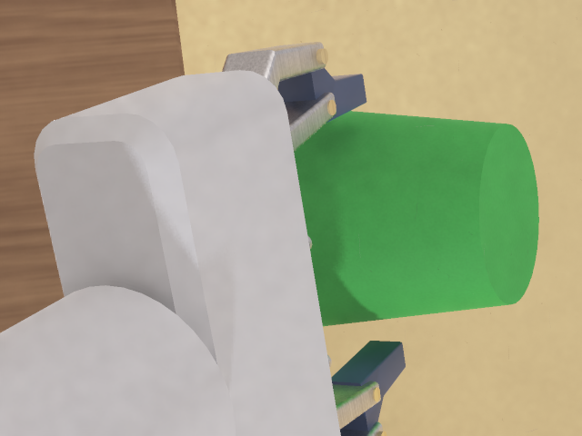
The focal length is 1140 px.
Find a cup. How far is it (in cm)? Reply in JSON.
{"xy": [417, 215], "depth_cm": 33.9}
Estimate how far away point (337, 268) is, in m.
0.353
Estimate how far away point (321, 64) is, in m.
0.327
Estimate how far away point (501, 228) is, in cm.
34.9
